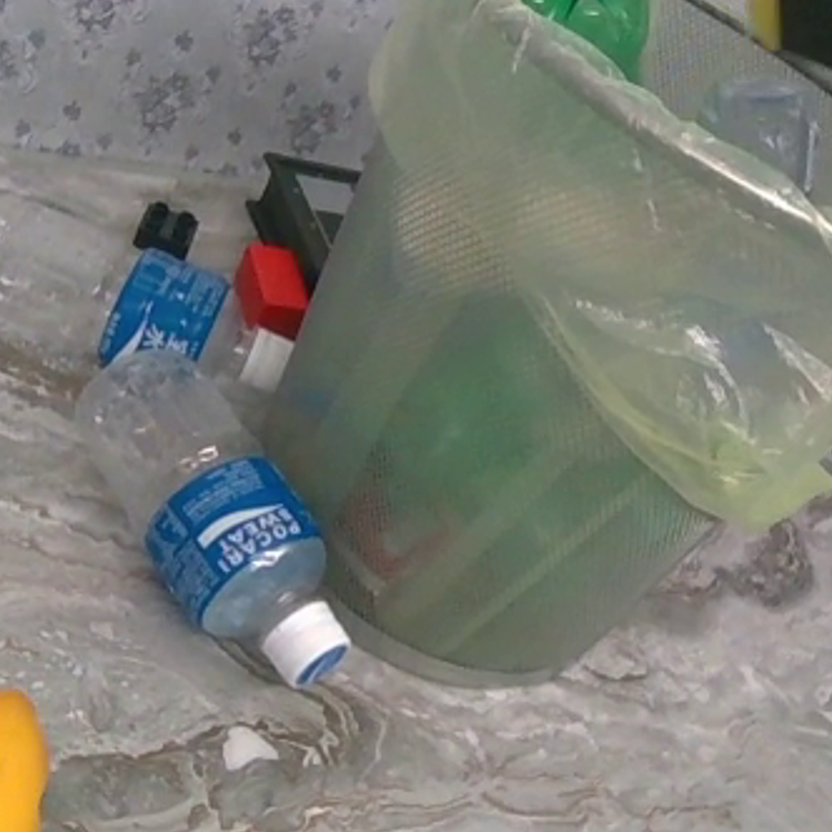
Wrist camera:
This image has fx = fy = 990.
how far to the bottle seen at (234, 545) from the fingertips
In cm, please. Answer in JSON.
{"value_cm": 32.2}

